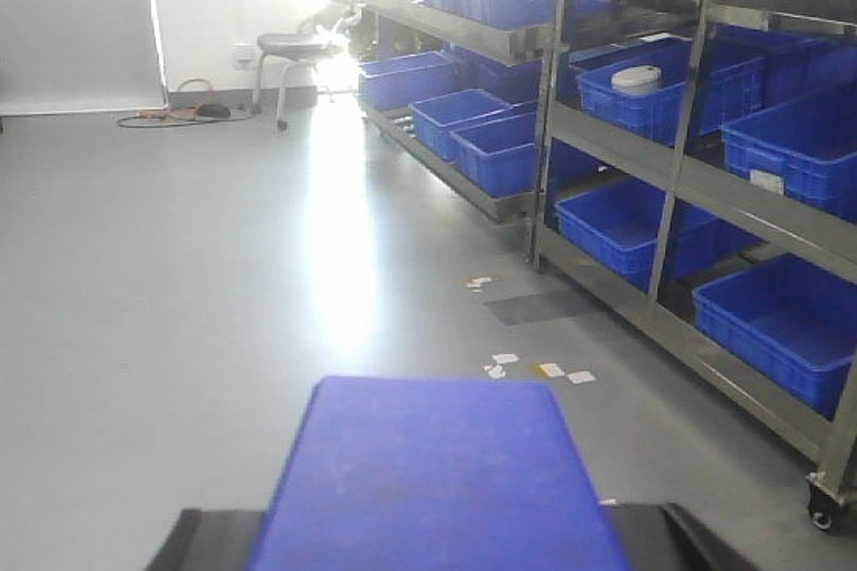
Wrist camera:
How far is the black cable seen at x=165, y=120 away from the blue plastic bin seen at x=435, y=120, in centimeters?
Straight line: 202.0 centimeters.
